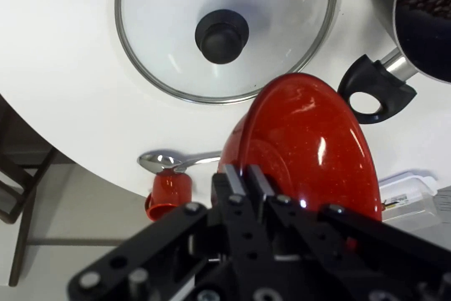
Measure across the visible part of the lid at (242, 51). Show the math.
Real span ≈ 24.3 cm
Edge pixels: (125, 51), (315, 51)
Span in pixels = 315 - 125 = 190 px
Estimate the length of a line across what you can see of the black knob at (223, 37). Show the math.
Real span ≈ 5.4 cm
Edge pixels: (198, 23), (242, 48)
Span in pixels = sqrt((242 - 198)^2 + (48 - 23)^2) = 51 px
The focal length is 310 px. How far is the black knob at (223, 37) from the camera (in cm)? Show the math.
Depth = focal length * real span / span in pixels = 310 * 5.4 / 51 = 32.8 cm
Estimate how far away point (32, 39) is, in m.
0.40
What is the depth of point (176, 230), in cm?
10.8
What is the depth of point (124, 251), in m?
0.10
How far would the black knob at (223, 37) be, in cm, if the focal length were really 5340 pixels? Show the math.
Depth = focal length * real span / span in pixels = 5340 * 5.4 / 51 = 565.4 cm
